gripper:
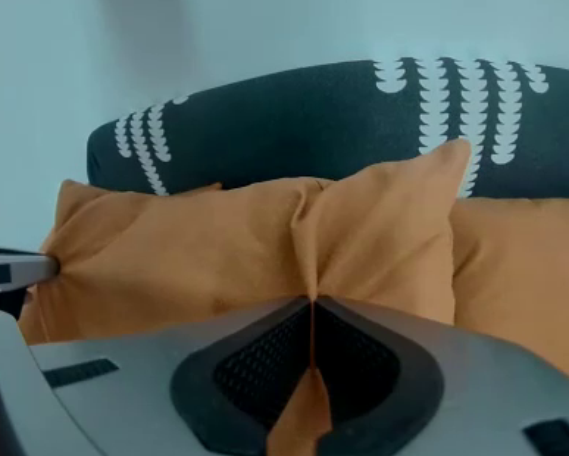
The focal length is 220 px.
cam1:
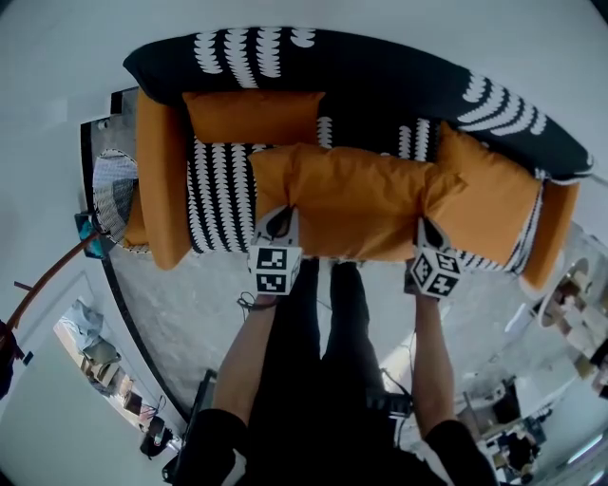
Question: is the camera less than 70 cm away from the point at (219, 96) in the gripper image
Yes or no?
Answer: Yes

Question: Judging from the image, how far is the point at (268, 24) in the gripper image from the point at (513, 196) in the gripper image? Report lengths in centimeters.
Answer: Around 51.9 cm.

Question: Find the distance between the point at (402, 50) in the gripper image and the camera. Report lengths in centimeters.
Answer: It's about 24.0 cm away.

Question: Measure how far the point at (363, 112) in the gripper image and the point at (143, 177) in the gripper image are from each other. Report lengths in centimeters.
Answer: Close to 51.4 cm.

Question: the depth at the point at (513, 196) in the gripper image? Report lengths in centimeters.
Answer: About 26.9 cm from the camera.

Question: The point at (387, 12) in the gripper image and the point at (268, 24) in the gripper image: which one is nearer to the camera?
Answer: The point at (387, 12) in the gripper image is in front.

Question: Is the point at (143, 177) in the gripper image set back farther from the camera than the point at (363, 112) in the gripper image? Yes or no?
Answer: Yes

